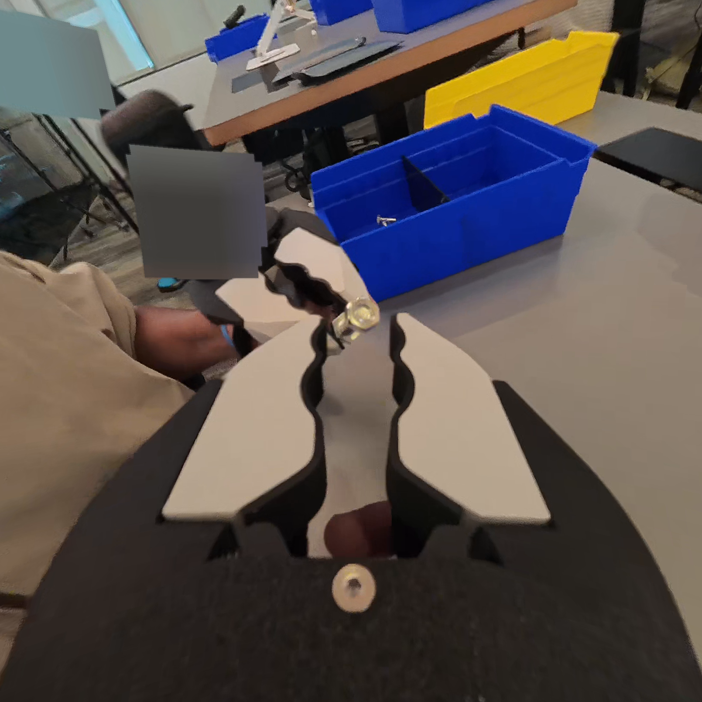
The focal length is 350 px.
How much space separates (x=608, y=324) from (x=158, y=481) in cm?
39.0

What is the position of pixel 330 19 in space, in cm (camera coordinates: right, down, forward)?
(-6.9, -119.0, 123.7)

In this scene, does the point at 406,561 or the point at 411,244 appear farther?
the point at 411,244

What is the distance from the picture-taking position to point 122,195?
359.6 centimetres

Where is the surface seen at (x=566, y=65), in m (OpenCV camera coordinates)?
(0.343, -0.455, 0.541)

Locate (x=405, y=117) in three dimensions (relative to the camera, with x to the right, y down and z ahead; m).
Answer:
(0.123, -0.522, 0.769)

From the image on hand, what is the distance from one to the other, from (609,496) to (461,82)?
75.2 centimetres

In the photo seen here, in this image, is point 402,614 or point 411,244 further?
point 411,244

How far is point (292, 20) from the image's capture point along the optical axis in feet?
5.685

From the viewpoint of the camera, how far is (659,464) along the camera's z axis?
0.248 meters

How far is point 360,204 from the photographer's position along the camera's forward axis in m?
0.540

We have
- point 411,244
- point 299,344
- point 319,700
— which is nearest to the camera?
point 319,700

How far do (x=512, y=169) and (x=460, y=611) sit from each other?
0.571m

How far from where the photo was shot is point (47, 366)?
278mm

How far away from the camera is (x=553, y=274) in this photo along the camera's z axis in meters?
0.391

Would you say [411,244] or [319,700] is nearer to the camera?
[319,700]

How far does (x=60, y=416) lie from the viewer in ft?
0.889

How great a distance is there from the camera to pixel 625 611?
1.98 inches

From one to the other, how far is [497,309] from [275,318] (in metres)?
0.285

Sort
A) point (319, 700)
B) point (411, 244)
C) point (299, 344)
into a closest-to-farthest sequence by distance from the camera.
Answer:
point (319, 700)
point (299, 344)
point (411, 244)

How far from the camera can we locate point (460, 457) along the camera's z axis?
0.240 feet

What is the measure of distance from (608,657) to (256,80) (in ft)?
3.695

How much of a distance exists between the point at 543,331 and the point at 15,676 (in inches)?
15.18
